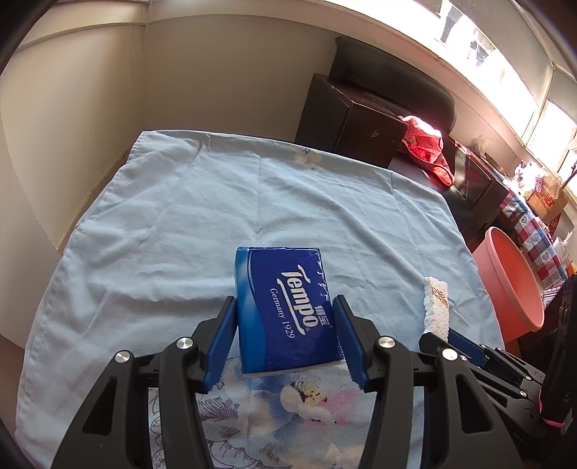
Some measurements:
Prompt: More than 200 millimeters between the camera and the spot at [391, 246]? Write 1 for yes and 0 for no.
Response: 1

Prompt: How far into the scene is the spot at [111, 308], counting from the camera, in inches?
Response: About 4.9 inches.

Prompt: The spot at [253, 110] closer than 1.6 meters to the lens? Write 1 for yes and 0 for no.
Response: 1

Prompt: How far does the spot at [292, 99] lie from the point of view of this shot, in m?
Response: Roughly 1.043 meters from the viewpoint.

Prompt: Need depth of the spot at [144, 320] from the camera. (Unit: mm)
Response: Depth: 129 millimeters.

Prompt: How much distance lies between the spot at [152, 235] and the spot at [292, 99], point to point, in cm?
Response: Close to 118.8 centimeters.

